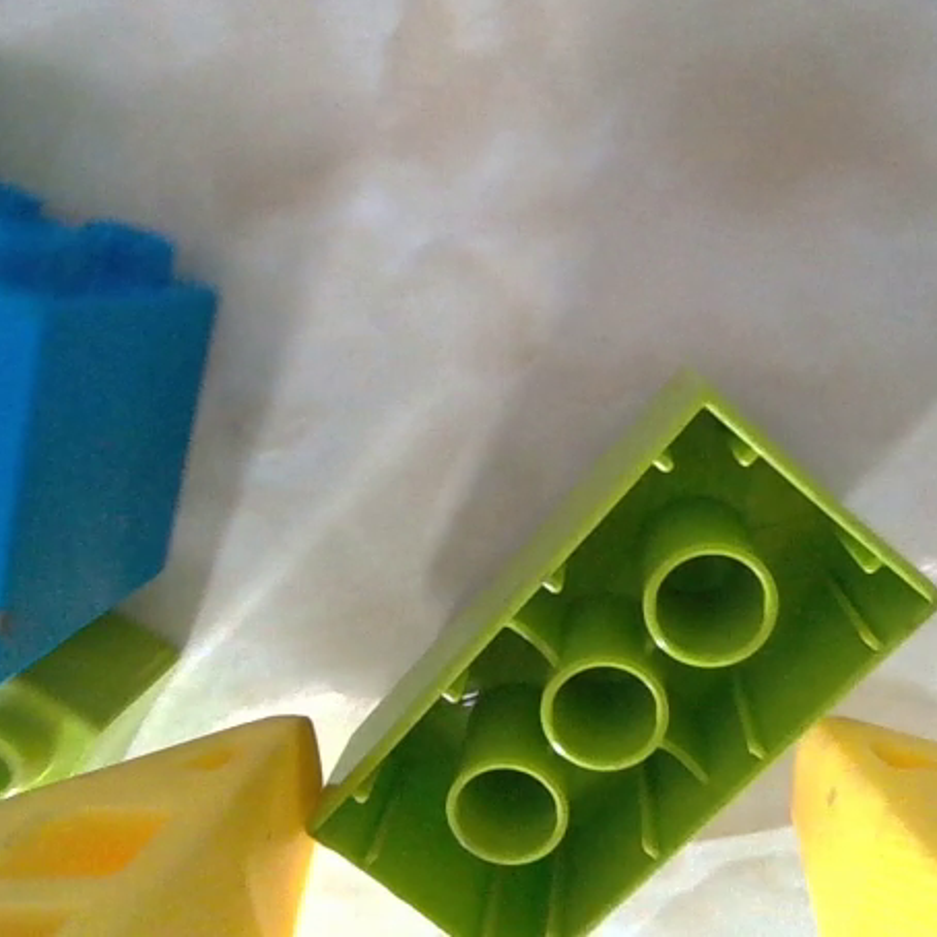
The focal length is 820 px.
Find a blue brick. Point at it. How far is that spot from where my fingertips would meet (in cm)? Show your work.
Where the fingertips would meet: pixel (558, 757), depth ~ 9.3 cm
Blue brick: pixel (50, 343), depth ~ 7.0 cm
Forward = object depth - fingertip depth = 7.0 - 9.3 = -2.3 cm
Right of the fingertips ~ -4.4 cm
Down from the fingertips ~ -4.5 cm
Distance = sqrt(forward**2 + right**2 + down**2) = sqrt((-2.3)**2 + (-4.4)**2 + (-4.5)**2) = 6.7 cm
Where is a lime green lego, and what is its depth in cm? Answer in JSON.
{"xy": [698, 605], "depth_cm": 9.0}
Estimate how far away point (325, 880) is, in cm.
11.6
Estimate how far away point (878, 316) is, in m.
0.093
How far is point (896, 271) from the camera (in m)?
0.092
